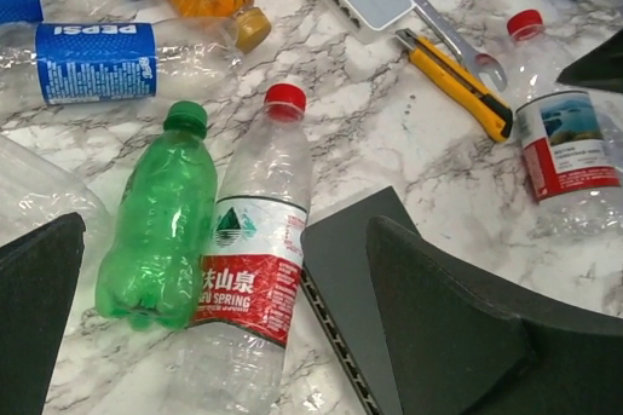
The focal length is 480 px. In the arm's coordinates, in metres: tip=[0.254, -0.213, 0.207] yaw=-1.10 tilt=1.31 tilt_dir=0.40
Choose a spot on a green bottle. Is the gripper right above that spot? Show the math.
Green bottle: at (149, 281)
Spot straight below the gripper: (169, 293)
Gap right in the image ≈ -0.012 m
Gap up in the image ≈ 0.005 m
Image right, in the arm's axes = (cos(yaw), sin(yaw)) = (cos(-1.10), sin(-1.10)) = (0.454, -0.891)
Image up, in the arm's axes = (-sin(yaw), cos(yaw)) = (0.891, 0.454)
Move = gap right × image right + gap up × image up = -0.012 × (0.454, -0.891) + 0.005 × (0.891, 0.454) = (-0.001, 0.013) m
Target = tip + move = (0.254, -0.213) + (-0.001, 0.013) = (0.253, -0.200) m
Distance to move = √((-0.001)² + 0.013²) = 0.013 m
Lined up (within 0.02 m)? 0.013 < 0.02, so yes
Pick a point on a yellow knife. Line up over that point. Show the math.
Yellow knife: at (450, 76)
Spot straight below the gripper: (169, 293)
Gap right in the image ≈ 0.256 m
Gap up in the image ≈ 0.220 m
Image right, in the arm's axes = (cos(yaw), sin(yaw)) = (cos(-1.10), sin(-1.10)) = (0.454, -0.891)
Image up, in the arm's axes = (-sin(yaw), cos(yaw)) = (0.891, 0.454)
Move = gap right × image right + gap up × image up = 0.256 × (0.454, -0.891) + 0.220 × (0.891, 0.454) = (0.312, -0.128) m
Target = tip + move = (0.254, -0.213) + (0.312, -0.128) = (0.566, -0.341) m
Distance to move = √(0.312² + (-0.128)²) = 0.337 m
Lined up already (within 0.02 m)? 0.337 ≥ 0.02, so no
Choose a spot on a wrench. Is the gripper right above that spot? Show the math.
Wrench: at (482, 64)
Spot straight below the gripper: (169, 293)
Gap right in the image ≈ 0.305 m
Gap up in the image ≈ 0.249 m
Image right, in the arm's axes = (cos(yaw), sin(yaw)) = (cos(-1.10), sin(-1.10)) = (0.454, -0.891)
Image up, in the arm's axes = (-sin(yaw), cos(yaw)) = (0.891, 0.454)
Move = gap right × image right + gap up × image up = 0.305 × (0.454, -0.891) + 0.249 × (0.891, 0.454) = (0.360, -0.159) m
Target = tip + move = (0.254, -0.213) + (0.360, -0.159) = (0.614, -0.372) m
Distance to move = √(0.360² + (-0.159)²) = 0.394 m
Lined up (within 0.02 m)? 0.394 ≥ 0.02, so no
